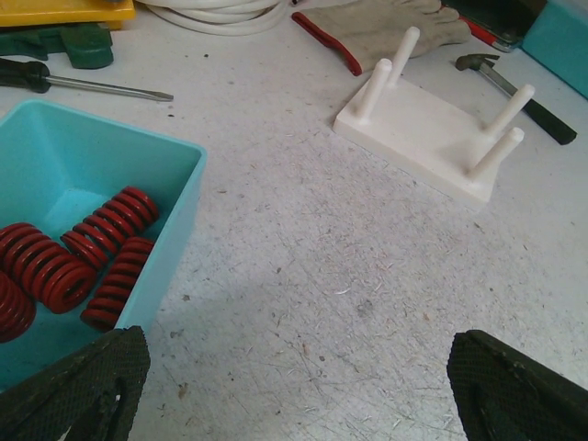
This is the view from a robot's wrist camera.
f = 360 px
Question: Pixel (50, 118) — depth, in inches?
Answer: 8.2 in

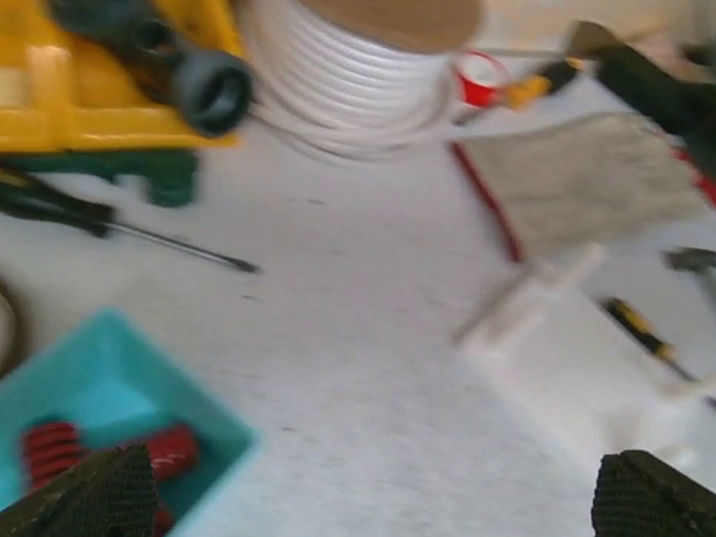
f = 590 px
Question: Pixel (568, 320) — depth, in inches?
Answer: 17.6 in

